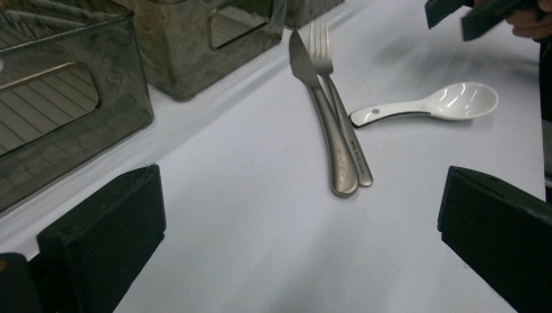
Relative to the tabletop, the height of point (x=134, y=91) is 32 millimeters.
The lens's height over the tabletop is 150 millimeters.
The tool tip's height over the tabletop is 61 millimeters.
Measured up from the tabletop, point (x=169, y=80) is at 18 millimeters.
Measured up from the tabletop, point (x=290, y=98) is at 0 millimeters.
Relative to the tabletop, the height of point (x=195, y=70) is 25 millimeters.
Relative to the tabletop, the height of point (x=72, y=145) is 19 millimeters.
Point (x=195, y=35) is 51 millimeters above the tabletop.
